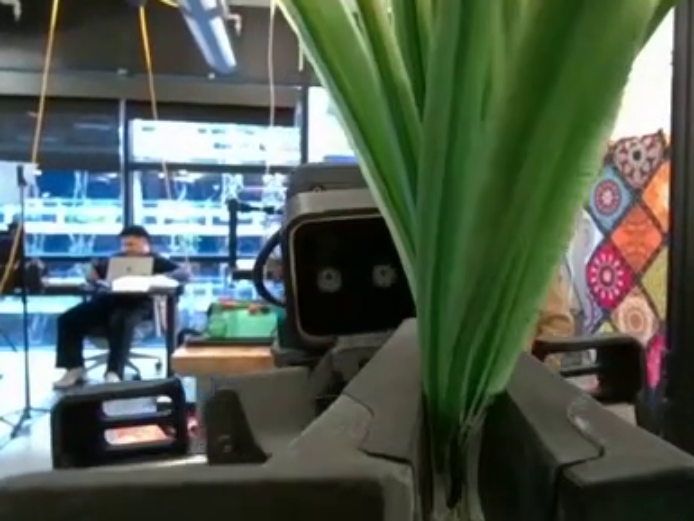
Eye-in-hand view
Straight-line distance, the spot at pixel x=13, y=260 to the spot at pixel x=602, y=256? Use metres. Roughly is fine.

Roughly 3.6 m.

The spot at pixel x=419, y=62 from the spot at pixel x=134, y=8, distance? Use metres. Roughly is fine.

Looks like 5.1 m.

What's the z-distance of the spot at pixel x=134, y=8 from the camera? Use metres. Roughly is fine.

It's about 4.5 m away.

